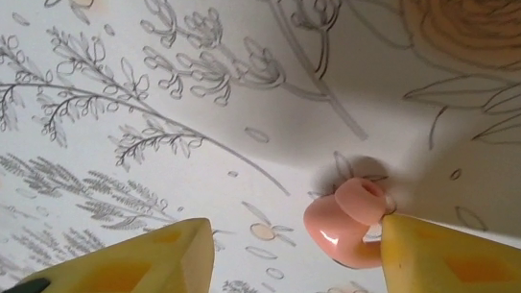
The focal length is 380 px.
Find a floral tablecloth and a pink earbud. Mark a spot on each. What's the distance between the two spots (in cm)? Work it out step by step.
Floral tablecloth: pixel (270, 5), depth ≈ 8.0 cm
Pink earbud: pixel (345, 225), depth ≈ 9.4 cm
Gap in the image plane ≈ 5.5 cm
Depth gap = 9.4 - 8.0 = 1.4 cm
Straight-line distance = √(gap in the image plane² + depth gap²) = √(5.5² + 1.4²) = 5.7 cm
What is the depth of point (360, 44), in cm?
7.7
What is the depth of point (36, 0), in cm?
10.2
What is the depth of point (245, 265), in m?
0.139
